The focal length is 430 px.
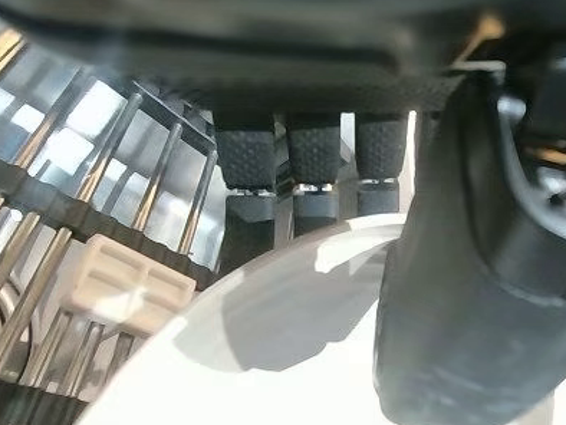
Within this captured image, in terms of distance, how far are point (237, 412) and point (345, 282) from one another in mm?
45

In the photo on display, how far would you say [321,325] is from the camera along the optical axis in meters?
0.118

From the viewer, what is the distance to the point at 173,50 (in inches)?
2.78

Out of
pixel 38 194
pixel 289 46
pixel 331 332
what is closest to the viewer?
pixel 289 46

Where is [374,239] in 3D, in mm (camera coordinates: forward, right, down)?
(105, 22, 7)

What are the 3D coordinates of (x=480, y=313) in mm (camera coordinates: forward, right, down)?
(48, 23, 12)

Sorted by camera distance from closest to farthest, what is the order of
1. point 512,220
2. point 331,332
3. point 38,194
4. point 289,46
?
point 512,220 → point 289,46 → point 331,332 → point 38,194

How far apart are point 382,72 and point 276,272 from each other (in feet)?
0.165

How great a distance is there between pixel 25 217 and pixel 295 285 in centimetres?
17.6

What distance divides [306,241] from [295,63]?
0.043 metres

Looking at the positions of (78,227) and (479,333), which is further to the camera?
(78,227)

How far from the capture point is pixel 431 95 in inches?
2.82

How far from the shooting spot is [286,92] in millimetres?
83

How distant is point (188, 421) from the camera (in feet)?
0.365

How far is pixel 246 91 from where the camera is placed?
84mm

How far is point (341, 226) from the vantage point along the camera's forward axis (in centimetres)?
10.5

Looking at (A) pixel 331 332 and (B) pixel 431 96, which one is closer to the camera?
(B) pixel 431 96

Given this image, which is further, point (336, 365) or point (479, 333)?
point (336, 365)

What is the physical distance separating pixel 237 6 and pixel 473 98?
31mm

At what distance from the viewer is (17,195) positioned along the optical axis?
9.26 inches

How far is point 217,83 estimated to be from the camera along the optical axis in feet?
0.265

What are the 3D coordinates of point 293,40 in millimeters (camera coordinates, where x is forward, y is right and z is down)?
(61, 2, -23)

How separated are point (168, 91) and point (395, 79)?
0.130 ft
